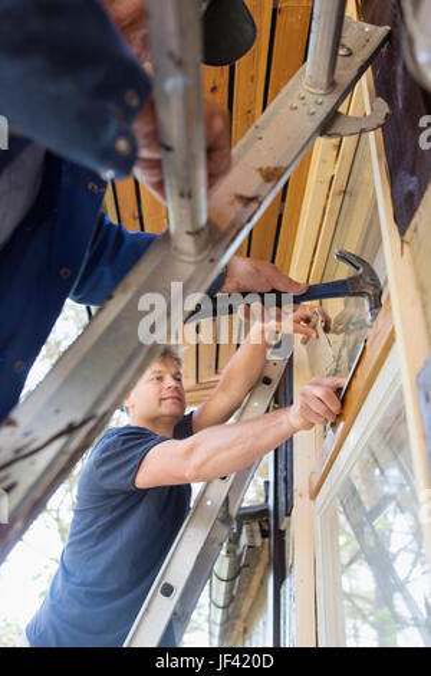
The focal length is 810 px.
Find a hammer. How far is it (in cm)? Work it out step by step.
Pixel: (315, 291)
Endpoints: (188, 315), (379, 281)
Size in pixels = sqrt((379 - 188)^2 + (315 - 281)^2) = 194 px
Real size ≈ 35.8 cm
Distance = focal length * real size / size in pixels = 810 * 35.8 / 194 = 149.5 cm
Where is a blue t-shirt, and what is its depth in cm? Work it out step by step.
Pixel: (112, 545)
Endpoints: (75, 646), (190, 413)
Size in pixels = sqrt((190 - 75)^2 + (646 - 413)^2) = 260 px
Real size ≈ 59.2 cm
Distance = focal length * real size / size in pixels = 810 * 59.2 / 260 = 184.4 cm
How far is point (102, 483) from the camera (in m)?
1.821
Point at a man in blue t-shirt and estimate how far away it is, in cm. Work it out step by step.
Pixel: (158, 488)
Endpoints: (35, 646), (305, 307)
Size in pixels = sqrt((305 - 35)^2 + (646 - 307)^2) = 433 px
Real size ≈ 98.5 cm
Distance = focal length * real size / size in pixels = 810 * 98.5 / 433 = 184.3 cm
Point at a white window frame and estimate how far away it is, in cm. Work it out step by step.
Pixel: (329, 505)
Endpoints: (318, 643), (395, 344)
Size in pixels = sqrt((395 - 318)^2 + (643 - 344)^2) = 309 px
Real size ≈ 65.6 cm
Distance = focal length * real size / size in pixels = 810 * 65.6 / 309 = 172.0 cm
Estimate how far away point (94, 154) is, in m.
0.867
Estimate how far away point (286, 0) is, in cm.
170.7
